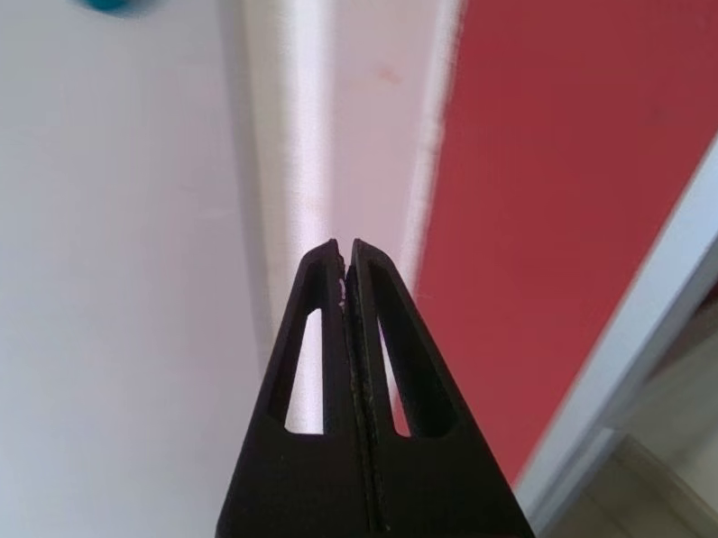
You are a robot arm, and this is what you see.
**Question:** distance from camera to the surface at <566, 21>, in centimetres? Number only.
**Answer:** 29.4

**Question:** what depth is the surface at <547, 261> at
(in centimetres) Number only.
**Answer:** 36.7

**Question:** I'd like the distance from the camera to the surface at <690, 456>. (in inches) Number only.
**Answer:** 50.1

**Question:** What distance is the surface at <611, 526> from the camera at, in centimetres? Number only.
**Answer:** 133.5

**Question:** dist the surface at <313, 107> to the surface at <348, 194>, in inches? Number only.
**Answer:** 3.0

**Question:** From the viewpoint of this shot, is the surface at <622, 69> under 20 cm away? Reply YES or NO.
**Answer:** NO.

